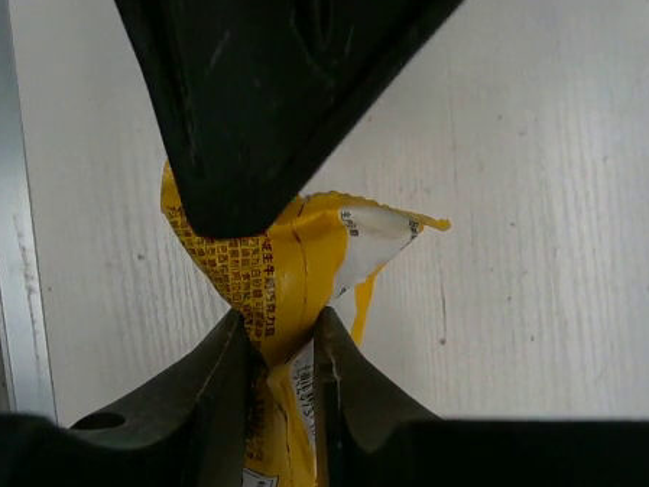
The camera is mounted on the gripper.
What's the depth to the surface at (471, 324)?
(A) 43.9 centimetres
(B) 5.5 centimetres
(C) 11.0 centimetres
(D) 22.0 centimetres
D
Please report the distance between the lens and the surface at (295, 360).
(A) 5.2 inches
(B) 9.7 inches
A
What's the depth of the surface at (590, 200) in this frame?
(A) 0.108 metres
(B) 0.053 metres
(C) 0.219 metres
C
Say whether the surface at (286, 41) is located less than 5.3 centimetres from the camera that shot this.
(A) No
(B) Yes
A
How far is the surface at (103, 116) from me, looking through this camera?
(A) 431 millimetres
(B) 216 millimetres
B
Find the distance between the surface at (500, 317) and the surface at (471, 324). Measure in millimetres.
12 millimetres
